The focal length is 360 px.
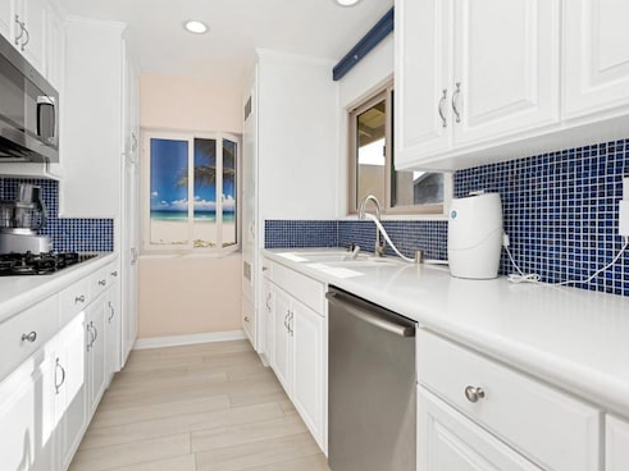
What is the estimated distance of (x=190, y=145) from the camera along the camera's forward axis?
3331 mm

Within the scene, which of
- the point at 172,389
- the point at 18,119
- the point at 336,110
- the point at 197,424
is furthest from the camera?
the point at 336,110

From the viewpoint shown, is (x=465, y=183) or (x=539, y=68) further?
(x=465, y=183)

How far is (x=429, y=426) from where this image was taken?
94cm

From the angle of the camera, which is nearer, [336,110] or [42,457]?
[42,457]

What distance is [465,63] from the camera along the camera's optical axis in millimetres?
1187

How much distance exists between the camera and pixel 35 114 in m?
1.57

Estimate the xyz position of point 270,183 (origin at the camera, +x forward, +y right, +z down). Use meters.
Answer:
(2.75, -0.35, -0.41)

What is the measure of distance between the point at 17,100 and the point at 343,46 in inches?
81.4

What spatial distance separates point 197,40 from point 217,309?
2297mm

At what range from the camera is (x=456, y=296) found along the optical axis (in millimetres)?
1088

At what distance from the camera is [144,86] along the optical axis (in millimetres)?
3093

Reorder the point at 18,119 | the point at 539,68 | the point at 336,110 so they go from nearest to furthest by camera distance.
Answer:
the point at 539,68, the point at 18,119, the point at 336,110

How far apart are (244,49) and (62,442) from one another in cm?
262

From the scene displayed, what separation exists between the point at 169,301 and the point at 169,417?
1.37 meters

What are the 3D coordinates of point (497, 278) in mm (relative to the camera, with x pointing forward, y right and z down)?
(1432, 709, 165)

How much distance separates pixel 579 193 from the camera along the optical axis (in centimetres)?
121

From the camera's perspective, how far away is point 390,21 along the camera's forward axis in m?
2.15

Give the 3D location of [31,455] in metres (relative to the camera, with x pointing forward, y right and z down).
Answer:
(1.07, -0.88, 0.68)

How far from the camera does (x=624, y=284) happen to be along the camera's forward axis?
1.10 metres

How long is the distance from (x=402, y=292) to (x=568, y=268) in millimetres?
592

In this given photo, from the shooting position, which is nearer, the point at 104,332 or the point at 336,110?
the point at 104,332

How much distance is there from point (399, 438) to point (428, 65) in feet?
4.20
